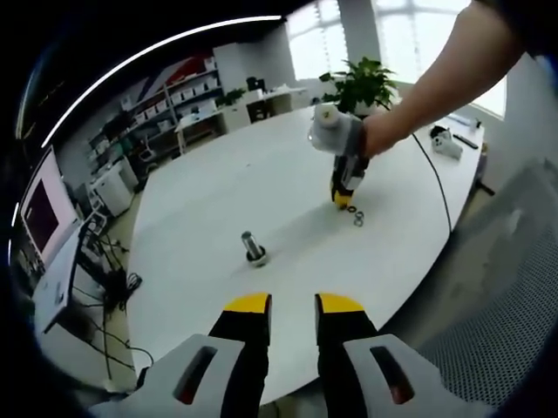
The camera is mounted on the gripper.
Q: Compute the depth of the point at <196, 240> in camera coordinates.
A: The point at <196, 240> has a depth from the camera of 38.4 centimetres.
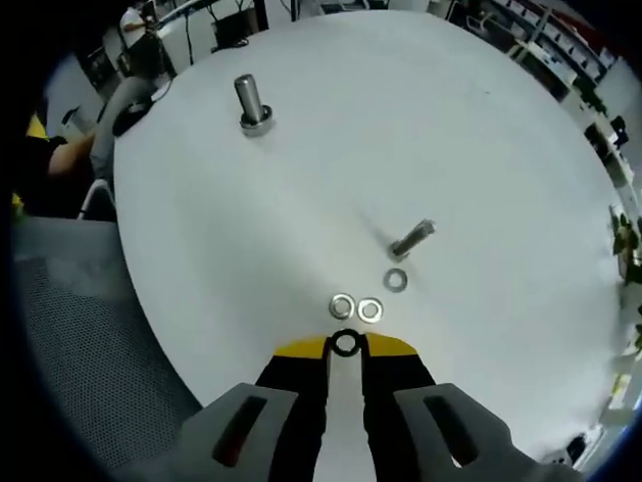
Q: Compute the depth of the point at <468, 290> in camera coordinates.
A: The point at <468, 290> has a depth from the camera of 14.9 centimetres.
